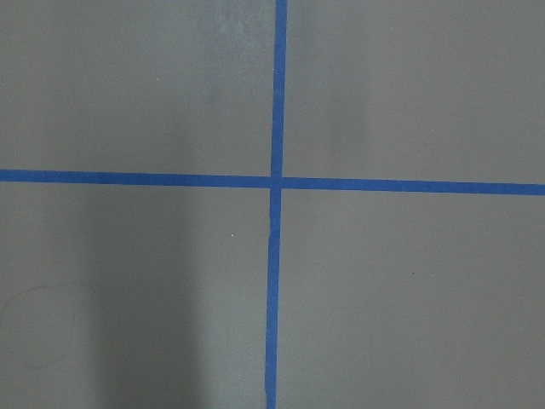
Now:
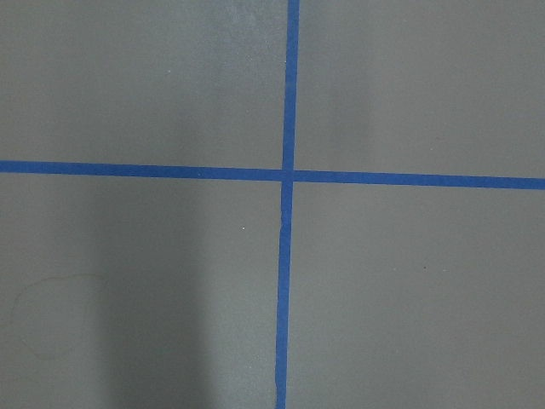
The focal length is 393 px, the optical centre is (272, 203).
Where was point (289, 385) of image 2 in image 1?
[279, 392]
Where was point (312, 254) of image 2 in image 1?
[301, 260]
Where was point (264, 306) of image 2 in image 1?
[253, 313]
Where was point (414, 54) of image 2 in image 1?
[401, 62]
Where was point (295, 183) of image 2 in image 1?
[283, 190]
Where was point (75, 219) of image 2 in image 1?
[63, 227]
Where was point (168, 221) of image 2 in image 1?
[156, 229]
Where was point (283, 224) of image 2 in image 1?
[272, 231]
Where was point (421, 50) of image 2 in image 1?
[408, 58]
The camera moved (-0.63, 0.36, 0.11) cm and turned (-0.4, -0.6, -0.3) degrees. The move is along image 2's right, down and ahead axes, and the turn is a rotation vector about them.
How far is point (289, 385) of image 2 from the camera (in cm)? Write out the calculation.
Match in image 1: (279, 392)
Lens distortion: small
Without the rotation = (279, 392) rotated by (0.4, 0.6, 0.3) degrees = (282, 389)
Shift in x = 282 - 289 = -7 px, too small to triangulate
Depth by eye: about 34.3 cm
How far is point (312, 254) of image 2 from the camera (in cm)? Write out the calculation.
Match in image 1: (301, 260)
Lens distortion: small
Without the rotation = (301, 260) rotated by (0.4, 0.6, 0.3) degrees = (305, 257)
Shift in x = 305 - 312 = -7 px, too small to triangulate
Depth by eye: about 34.0 cm
